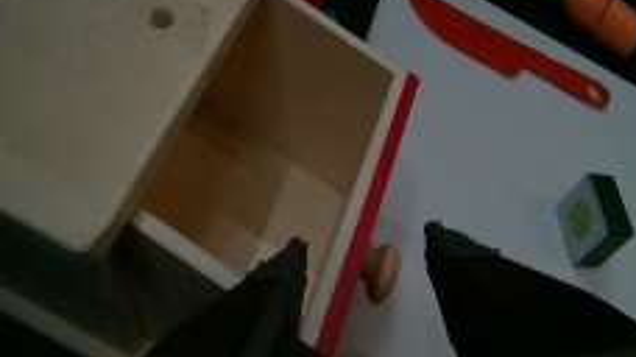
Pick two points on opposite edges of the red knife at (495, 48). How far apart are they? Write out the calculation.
True span ≈ 17.5 cm
Edges: (412, 4), (604, 106)
Span in the image = √((604 - 412)² + (106 - 4)²) = 217 px
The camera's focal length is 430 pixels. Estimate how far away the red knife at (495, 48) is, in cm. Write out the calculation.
Depth = focal length × true span / span in the image = 430 × 17.5 / 217 = 34.7 cm
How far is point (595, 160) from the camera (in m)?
0.333
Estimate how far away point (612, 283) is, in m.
0.285
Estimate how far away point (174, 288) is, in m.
0.145
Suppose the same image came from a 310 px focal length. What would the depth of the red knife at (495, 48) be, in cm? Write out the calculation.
Depth = focal length × true span / span in the image = 310 × 17.5 / 217 = 25.0 cm
